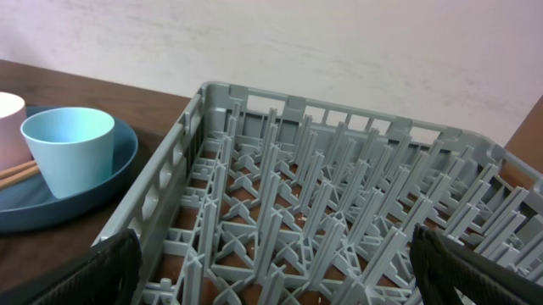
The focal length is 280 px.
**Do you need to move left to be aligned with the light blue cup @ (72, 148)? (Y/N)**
Y.

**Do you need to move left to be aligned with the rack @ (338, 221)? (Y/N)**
N.

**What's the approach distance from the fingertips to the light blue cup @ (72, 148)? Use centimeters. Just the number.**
15.3

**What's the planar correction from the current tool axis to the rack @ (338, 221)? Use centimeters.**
5.9 right, 8.0 down

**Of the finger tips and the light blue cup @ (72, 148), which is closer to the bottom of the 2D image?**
The finger tips.

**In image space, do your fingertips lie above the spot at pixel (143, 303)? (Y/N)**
Y.

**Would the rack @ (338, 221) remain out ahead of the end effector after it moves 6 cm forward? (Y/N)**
Y.

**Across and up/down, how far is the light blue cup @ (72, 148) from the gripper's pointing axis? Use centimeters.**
17.9 left, 2.9 down

